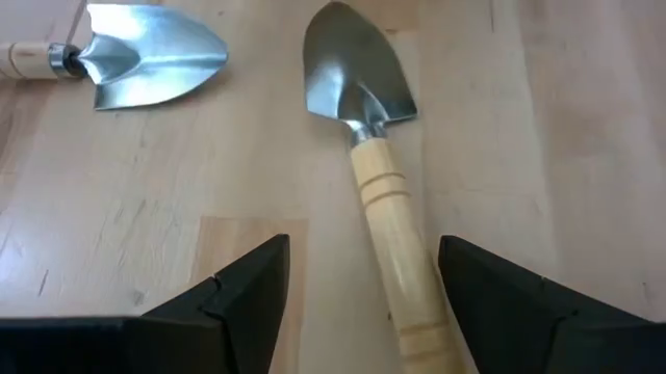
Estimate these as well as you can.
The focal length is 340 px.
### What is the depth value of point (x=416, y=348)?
I'd say 0.101 m.

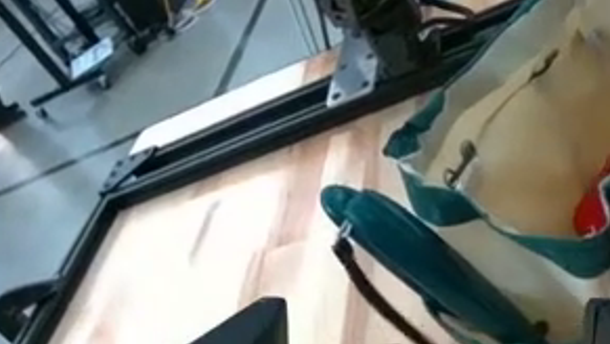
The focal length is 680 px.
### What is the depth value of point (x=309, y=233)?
I'd say 0.584 m.

